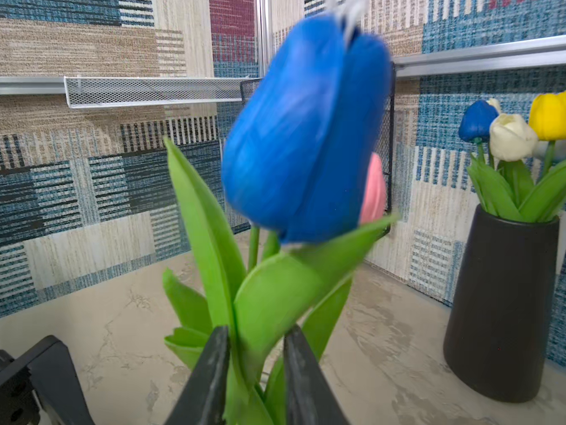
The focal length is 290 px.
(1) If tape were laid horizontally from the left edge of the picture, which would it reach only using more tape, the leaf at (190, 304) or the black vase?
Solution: the black vase
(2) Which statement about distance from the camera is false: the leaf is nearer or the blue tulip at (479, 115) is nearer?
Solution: the blue tulip is nearer
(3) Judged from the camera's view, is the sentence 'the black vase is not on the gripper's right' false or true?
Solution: false
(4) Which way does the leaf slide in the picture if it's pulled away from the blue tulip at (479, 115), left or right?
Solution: left
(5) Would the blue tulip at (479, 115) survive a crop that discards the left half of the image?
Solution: yes
